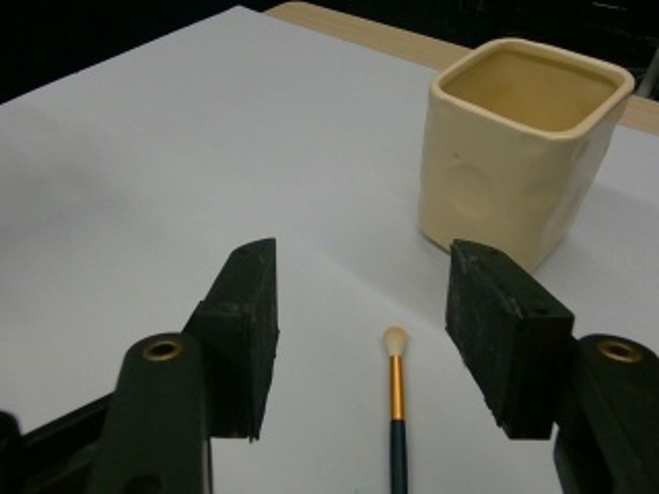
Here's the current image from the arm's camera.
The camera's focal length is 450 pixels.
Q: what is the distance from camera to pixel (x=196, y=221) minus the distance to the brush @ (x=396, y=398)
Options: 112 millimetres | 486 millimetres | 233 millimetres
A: 112 millimetres
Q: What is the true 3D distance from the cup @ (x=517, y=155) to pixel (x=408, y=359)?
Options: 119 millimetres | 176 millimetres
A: 119 millimetres
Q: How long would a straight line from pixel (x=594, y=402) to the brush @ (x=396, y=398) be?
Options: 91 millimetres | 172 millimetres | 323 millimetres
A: 172 millimetres
